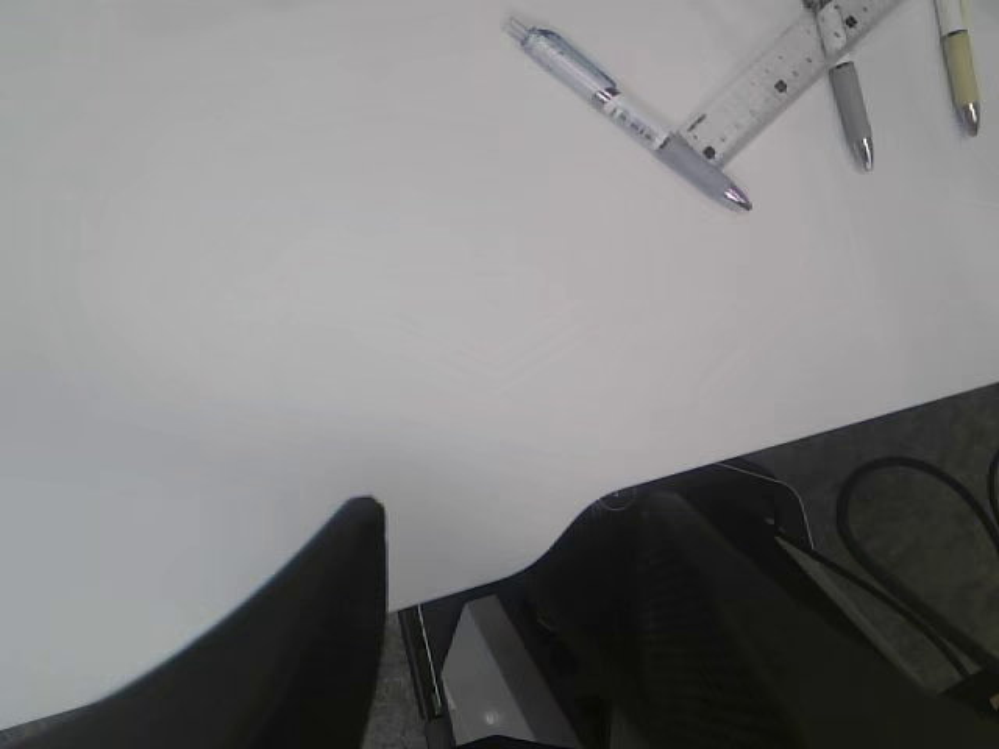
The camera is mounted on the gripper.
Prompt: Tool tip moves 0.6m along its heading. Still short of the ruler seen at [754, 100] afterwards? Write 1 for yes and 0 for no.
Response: 0

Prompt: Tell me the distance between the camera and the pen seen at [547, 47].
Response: 0.369m.

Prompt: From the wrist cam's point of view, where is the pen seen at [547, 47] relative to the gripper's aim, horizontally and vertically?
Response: Right by 0.018m and up by 0.075m.

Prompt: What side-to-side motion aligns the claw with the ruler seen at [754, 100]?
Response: Right by 0.124m.

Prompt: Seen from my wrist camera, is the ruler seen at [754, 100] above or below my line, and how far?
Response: Up by 0.050m.

